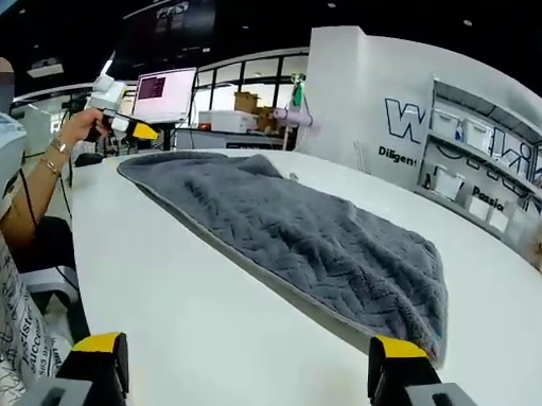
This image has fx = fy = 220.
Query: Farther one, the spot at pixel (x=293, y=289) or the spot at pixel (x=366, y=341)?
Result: spot at pixel (x=293, y=289)
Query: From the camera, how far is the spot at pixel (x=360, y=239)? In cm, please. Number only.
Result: 28.4
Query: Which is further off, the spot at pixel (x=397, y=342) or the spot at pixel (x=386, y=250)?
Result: spot at pixel (x=386, y=250)
